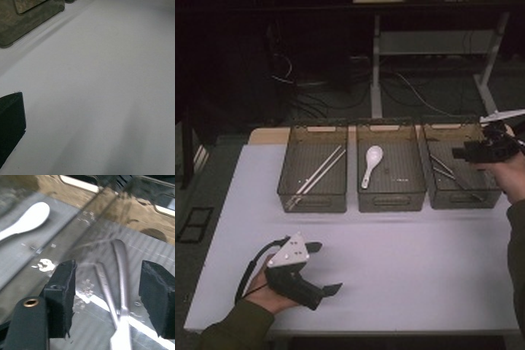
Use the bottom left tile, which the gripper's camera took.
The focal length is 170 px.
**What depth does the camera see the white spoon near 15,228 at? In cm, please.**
28.5 centimetres

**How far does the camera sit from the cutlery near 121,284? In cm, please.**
22.1 centimetres

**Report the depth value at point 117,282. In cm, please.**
22.5 centimetres

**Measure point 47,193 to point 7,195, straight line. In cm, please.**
7.3 centimetres

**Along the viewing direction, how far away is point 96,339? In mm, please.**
191 millimetres

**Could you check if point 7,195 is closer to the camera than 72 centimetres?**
yes

